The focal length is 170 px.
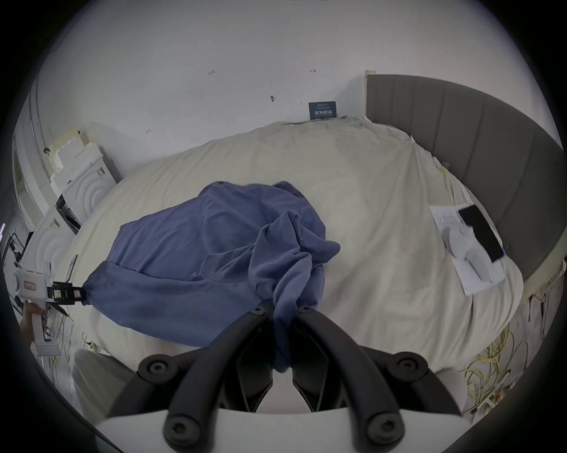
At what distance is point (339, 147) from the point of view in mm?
505

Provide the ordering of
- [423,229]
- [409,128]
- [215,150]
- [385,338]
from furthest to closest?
[215,150] → [409,128] → [423,229] → [385,338]

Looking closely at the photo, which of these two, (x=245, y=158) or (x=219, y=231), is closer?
(x=219, y=231)

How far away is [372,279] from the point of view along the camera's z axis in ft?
0.712

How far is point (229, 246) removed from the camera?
10.47 inches

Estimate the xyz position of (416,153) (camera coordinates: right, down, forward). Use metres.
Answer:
(0.425, -0.236, 0.394)

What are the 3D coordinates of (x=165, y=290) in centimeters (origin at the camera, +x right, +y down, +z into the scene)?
(-18.9, 10.2, 21.3)

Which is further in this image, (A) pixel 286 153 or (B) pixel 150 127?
(B) pixel 150 127

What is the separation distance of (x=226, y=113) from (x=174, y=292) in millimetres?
1111

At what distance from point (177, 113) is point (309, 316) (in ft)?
4.497

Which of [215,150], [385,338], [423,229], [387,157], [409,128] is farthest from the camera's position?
[215,150]

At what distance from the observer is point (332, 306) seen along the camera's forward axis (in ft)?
0.676

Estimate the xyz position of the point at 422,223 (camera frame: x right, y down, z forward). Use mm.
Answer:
(270, -6, 256)

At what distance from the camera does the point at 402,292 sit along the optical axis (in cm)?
19.3

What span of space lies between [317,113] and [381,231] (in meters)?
0.995

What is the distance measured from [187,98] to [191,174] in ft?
2.408

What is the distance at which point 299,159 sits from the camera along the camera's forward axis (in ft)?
1.591

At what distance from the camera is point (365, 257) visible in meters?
0.244

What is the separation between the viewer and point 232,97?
2.712 feet

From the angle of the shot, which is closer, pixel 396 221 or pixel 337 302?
pixel 337 302

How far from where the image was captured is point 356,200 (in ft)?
1.075

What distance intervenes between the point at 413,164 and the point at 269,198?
427 mm

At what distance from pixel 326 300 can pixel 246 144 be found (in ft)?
2.392
